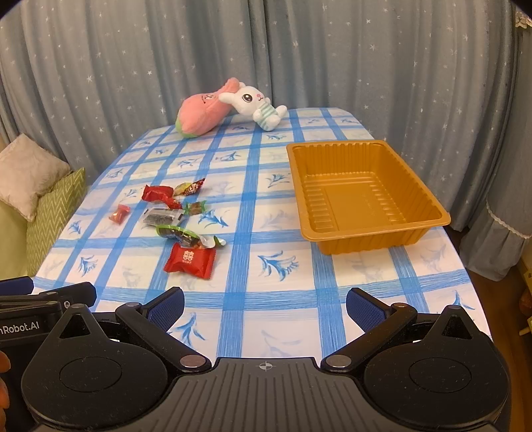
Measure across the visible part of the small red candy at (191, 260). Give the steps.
Physical span ≈ 6.3 cm
Edge pixels: (169, 256), (213, 264)
Apparent span = √((213 - 169)² + (264 - 256)²) = 45 px
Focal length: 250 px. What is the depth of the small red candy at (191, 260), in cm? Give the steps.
Distance from the camera = focal length · physical span / apparent span = 250 · 6.3 / 45 = 35.0 cm
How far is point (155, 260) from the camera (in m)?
0.362
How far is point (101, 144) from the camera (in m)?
0.937
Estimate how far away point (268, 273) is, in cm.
32.5
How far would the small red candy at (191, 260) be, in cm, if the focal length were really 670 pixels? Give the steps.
Distance from the camera = focal length · physical span / apparent span = 670 · 6.3 / 45 = 93.8 cm
